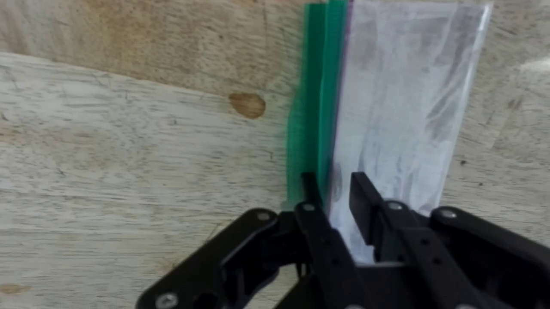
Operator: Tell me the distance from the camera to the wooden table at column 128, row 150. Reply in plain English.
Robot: Measured from the camera, the wooden table at column 128, row 150 is 15.1 cm away.
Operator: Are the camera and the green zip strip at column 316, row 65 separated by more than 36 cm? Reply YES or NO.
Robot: NO.
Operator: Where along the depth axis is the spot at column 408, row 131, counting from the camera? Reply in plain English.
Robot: As far as I can tell, the spot at column 408, row 131 is 17.8 cm from the camera.
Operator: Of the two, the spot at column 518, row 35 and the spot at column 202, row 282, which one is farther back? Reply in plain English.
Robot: Between the spot at column 518, row 35 and the spot at column 202, row 282, the greater distance from the camera belongs to the spot at column 518, row 35.
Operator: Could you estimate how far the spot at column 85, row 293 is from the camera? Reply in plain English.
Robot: From where the picture was taken, the spot at column 85, row 293 is about 18.1 cm away.
